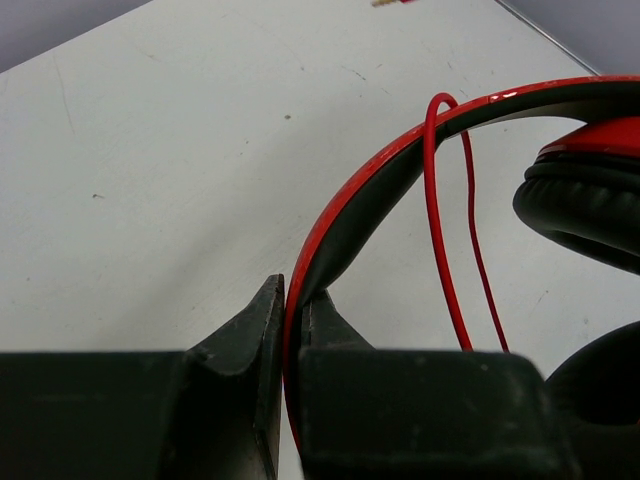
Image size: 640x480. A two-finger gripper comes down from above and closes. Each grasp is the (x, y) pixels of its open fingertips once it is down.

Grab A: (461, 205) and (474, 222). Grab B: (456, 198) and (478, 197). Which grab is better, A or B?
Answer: B

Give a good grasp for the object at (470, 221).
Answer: [[454, 213], [480, 211]]

